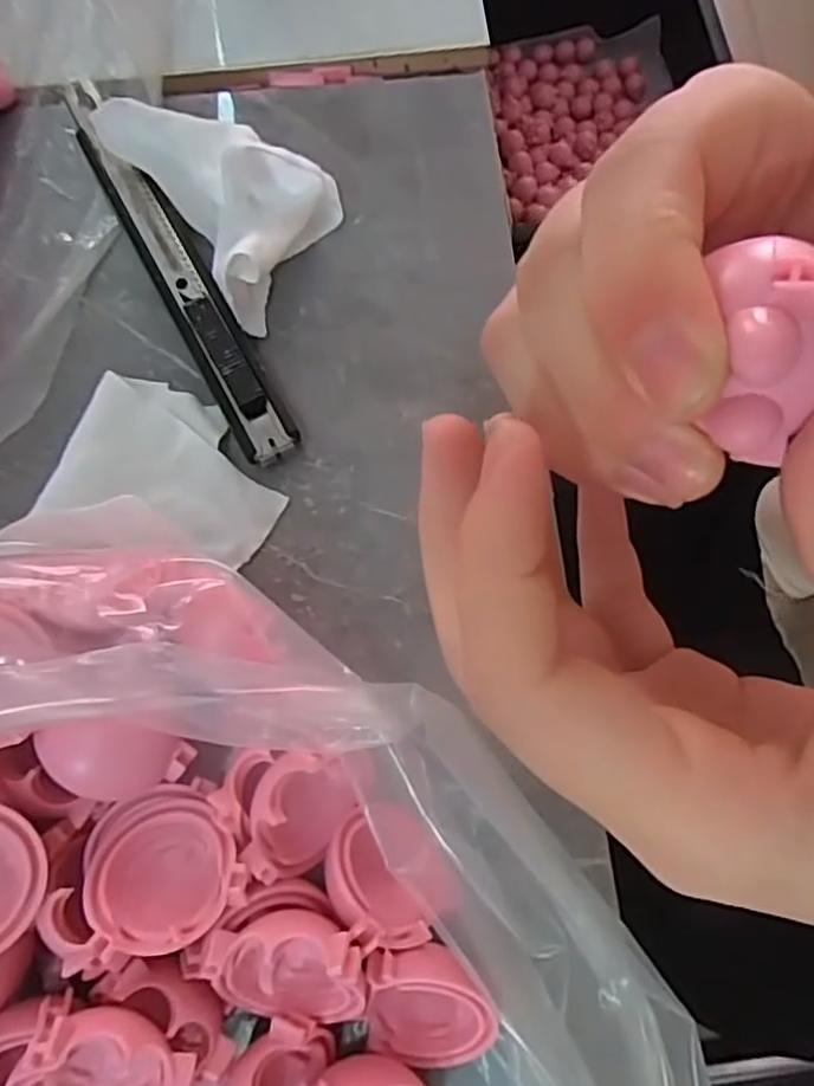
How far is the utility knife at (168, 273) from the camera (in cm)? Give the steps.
Edge pixels: (76, 84), (280, 458)
Actual size parallel to the image plane ~ 11.9 cm
Apparent size = sqrt((280 - 76)**2 + (458 - 84)**2) = 426 px
Focal length ~ 730 px
Depth = focal length * actual size / apparent size = 730 * 11.9 / 426 = 20.4 cm
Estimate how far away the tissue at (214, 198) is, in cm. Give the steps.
Edge pixels: (95, 109), (267, 335)
Actual size parallel to the image plane ~ 7.9 cm
Apparent size = sqrt((267 - 95)**2 + (335 - 109)**2) = 284 px
Depth = focal length * actual size / apparent size = 730 * 7.9 / 284 = 20.3 cm
